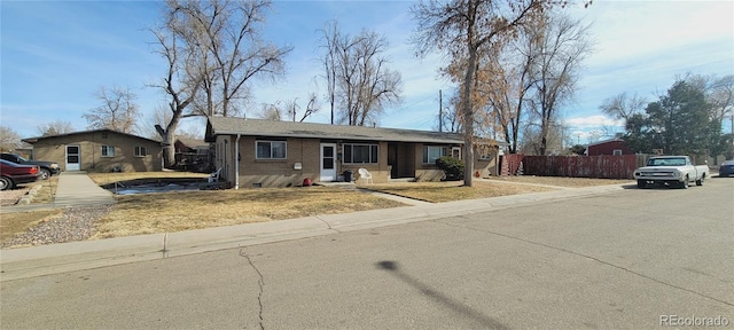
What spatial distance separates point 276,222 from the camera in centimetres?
809

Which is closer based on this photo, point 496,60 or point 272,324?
point 272,324

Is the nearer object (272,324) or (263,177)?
(272,324)

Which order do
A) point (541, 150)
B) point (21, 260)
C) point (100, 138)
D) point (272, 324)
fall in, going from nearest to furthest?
point (272, 324)
point (21, 260)
point (100, 138)
point (541, 150)

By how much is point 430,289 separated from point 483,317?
0.85 meters

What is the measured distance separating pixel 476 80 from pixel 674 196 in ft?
31.1

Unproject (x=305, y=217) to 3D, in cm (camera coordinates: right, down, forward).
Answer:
(-161, 137, 885)

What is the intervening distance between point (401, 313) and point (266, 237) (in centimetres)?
429

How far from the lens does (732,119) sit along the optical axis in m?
49.2

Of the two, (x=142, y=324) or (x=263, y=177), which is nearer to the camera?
(x=142, y=324)

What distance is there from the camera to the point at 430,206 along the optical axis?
1075 cm

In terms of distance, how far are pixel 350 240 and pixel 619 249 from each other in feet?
15.8

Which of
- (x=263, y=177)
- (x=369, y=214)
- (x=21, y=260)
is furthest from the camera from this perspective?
(x=263, y=177)

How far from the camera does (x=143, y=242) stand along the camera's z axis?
6297 millimetres

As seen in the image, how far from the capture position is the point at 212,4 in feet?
111

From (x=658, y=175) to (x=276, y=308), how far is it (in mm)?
20775

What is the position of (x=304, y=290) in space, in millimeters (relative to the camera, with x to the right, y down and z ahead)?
(-763, 1533, 4125)

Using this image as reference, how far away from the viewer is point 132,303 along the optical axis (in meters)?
3.84

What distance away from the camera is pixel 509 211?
1043 centimetres

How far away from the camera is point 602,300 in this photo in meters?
3.77

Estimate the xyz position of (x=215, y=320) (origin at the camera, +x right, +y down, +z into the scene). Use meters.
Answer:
(-1.52, 1.56, 3.38)

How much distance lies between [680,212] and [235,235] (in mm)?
11942

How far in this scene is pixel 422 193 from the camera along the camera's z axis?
14039mm
